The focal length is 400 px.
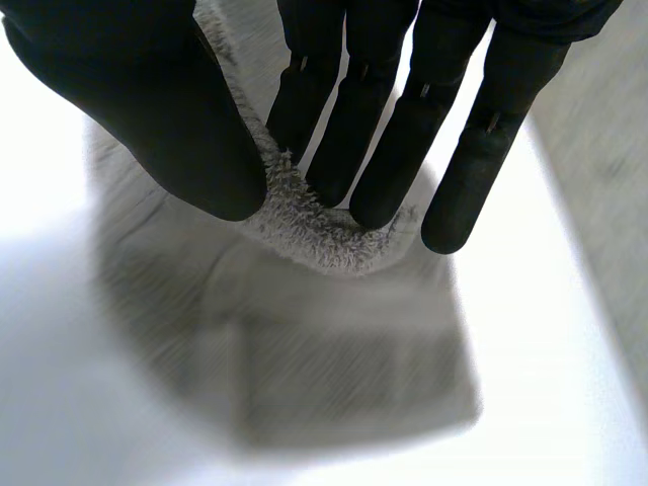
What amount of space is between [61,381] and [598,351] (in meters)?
0.56

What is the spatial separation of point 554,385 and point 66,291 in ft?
1.50

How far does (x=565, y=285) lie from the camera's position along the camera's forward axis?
49.7cm

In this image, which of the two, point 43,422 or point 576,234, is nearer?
point 43,422

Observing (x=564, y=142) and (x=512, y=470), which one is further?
(x=564, y=142)

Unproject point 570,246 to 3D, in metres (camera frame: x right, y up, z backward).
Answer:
(0.334, -0.009, -0.529)

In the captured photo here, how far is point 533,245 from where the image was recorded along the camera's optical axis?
477mm

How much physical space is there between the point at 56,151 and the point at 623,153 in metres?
0.61

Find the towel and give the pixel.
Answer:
(315, 233)

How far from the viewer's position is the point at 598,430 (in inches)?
17.66

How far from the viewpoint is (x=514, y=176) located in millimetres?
492

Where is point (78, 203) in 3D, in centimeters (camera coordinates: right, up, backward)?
(-12.6, 1.9, -20.7)

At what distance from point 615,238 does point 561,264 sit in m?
0.09

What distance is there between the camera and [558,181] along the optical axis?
571 mm

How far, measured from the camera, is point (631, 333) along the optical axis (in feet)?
1.70

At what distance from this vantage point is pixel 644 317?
507 millimetres

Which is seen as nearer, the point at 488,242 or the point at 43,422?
the point at 43,422

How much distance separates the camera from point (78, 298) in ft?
0.65
